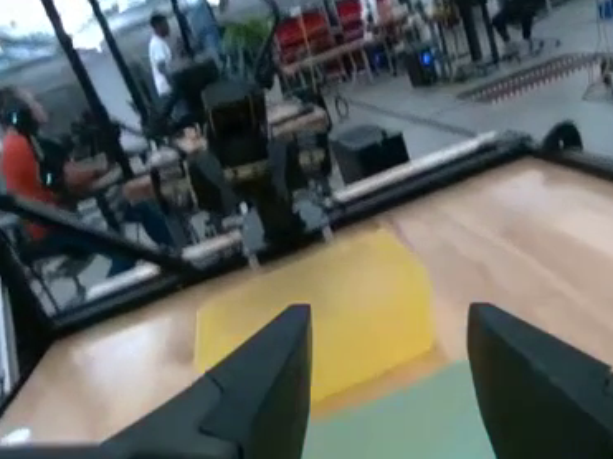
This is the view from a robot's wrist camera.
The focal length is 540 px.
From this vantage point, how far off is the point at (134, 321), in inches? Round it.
about 29 in

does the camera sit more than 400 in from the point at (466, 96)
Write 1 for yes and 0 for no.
0

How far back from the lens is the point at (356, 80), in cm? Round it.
about 505 cm

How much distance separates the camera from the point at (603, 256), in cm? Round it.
about 42 cm

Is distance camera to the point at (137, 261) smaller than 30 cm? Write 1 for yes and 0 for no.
0

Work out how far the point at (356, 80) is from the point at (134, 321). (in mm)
about 4640 mm

